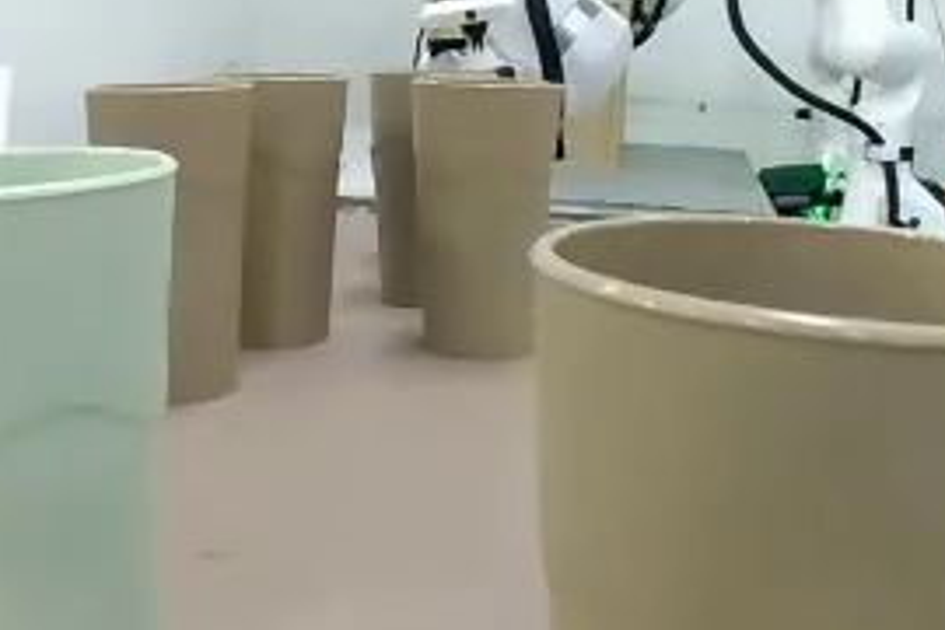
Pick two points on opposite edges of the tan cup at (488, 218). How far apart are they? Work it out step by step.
Actual size ~ 7.3 cm
Opposite edges: (421, 218), (547, 218)
Size in pixels = 547 - 421 = 126 px
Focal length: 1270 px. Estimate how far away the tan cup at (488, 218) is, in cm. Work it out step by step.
Depth = focal length * actual size / size in pixels = 1270 * 7.3 / 126 = 73.6 cm
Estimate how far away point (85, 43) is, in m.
2.409
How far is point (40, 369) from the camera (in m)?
0.224
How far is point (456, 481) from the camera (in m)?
0.541
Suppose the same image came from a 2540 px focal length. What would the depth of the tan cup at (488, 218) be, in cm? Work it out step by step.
Depth = focal length * actual size / size in pixels = 2540 * 7.3 / 126 = 147.2 cm
